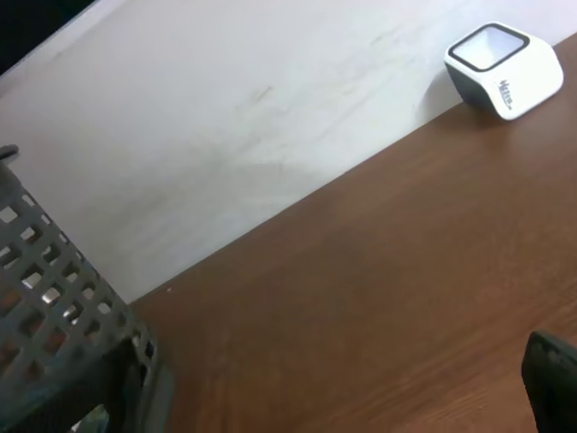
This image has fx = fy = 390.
if the hand moves 30 cm straight ahead, does it still fall short of the grey gridded basket at (40, 314)
Answer in JSON.
Answer:
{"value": false}
What direction, left or right, puts the gripper in line with the grey gridded basket at (40, 314)? Answer in JSON.
Answer:
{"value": "left"}
